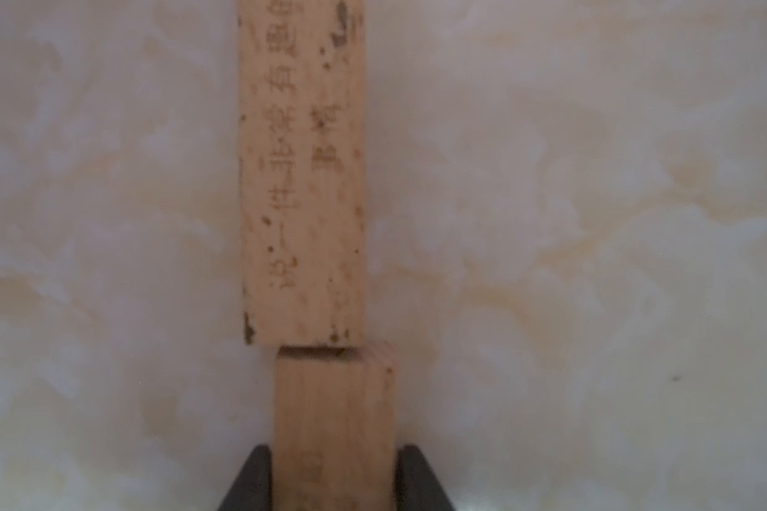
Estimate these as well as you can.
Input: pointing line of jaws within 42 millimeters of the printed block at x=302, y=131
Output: Nope.
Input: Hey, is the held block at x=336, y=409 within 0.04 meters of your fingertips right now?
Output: Yep.
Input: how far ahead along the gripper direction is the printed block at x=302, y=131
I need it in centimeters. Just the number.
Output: 1.3
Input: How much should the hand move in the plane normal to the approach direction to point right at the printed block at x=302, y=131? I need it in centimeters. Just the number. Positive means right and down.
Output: (-0.6, -6.9)
